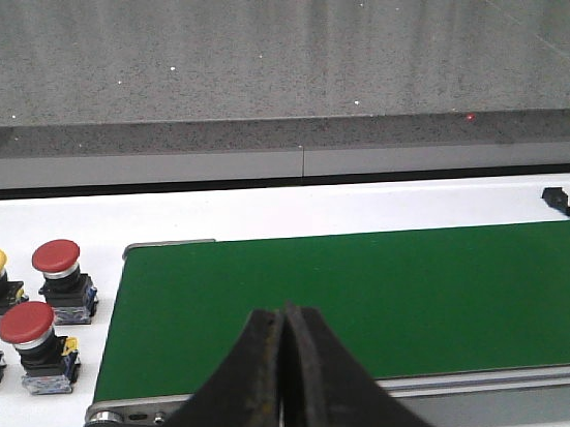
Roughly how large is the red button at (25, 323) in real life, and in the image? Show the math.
Physical size ≈ 3.6 cm
Opposite edges: (0, 323), (52, 323)
Apparent size = 52 - 0 = 52 px
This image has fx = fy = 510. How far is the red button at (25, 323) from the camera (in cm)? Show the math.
Depth = focal length × physical size / apparent size = 510 × 3.6 / 52 = 35.3 cm
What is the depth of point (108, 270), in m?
0.517
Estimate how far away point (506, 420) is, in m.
0.381
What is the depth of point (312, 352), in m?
0.093
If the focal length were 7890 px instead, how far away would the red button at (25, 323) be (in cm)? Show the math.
Depth = focal length × physical size / apparent size = 7890 × 3.6 / 52 = 546.2 cm
